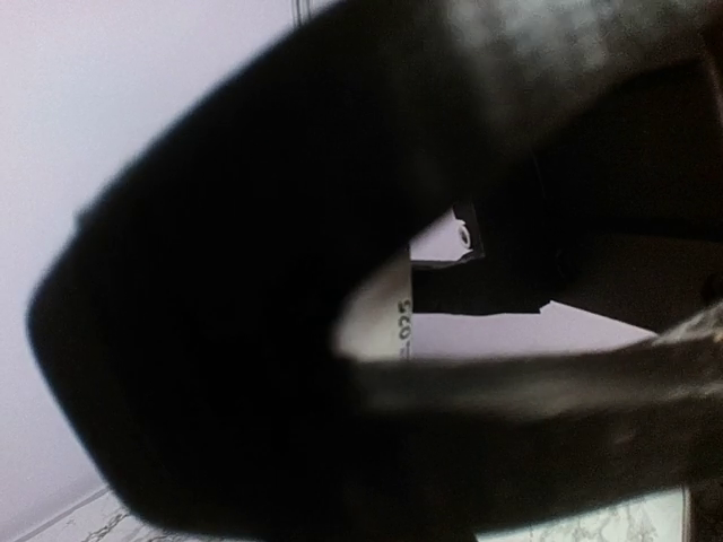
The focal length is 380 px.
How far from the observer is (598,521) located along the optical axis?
33.6cm

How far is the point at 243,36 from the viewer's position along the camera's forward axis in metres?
0.567

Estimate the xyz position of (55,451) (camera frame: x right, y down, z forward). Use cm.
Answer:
(-45.7, 25.3, 38.7)

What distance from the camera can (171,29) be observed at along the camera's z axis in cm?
45.8

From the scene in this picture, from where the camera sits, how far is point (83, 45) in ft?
1.172

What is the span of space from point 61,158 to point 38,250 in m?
0.124

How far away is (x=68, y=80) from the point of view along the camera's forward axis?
14.02 inches

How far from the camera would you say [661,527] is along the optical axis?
29.4 centimetres

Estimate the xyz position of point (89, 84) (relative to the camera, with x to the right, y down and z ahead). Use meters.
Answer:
(-0.386, -0.268, 0.383)

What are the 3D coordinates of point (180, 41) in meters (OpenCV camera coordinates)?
(-0.300, -0.377, 0.476)

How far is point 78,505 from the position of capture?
388 millimetres

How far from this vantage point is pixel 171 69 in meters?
0.479

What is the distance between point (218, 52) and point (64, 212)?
36.2cm

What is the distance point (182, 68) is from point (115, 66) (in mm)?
114

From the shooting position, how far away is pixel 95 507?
388 mm

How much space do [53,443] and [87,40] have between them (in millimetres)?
576
